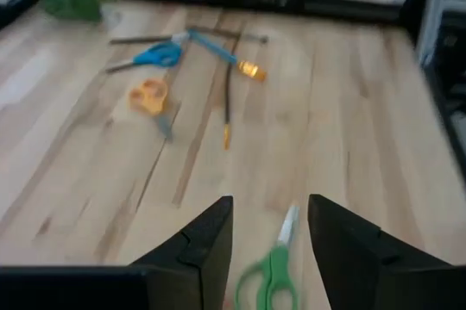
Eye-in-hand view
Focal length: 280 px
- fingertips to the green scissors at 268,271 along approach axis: 4.3 inches
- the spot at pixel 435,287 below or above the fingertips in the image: below
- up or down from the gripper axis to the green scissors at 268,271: down
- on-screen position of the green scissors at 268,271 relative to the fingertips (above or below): below
